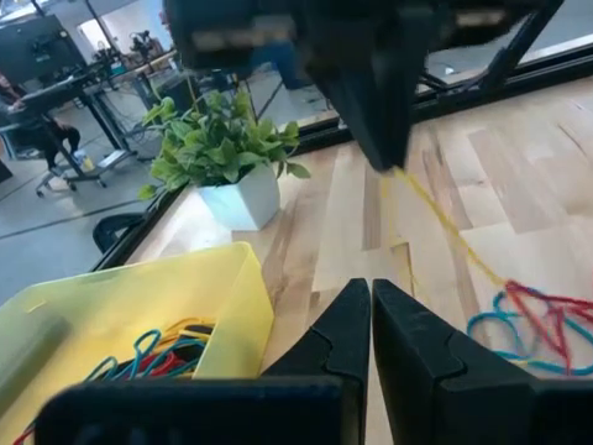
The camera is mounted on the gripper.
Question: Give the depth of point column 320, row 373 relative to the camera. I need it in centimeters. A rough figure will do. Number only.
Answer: 6

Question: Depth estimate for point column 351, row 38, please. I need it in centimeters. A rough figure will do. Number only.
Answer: 18

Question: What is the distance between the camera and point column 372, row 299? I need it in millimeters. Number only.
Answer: 91

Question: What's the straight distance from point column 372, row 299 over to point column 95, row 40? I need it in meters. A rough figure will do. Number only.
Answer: 4.24

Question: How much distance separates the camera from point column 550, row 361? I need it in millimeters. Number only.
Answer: 212

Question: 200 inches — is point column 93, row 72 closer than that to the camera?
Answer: yes

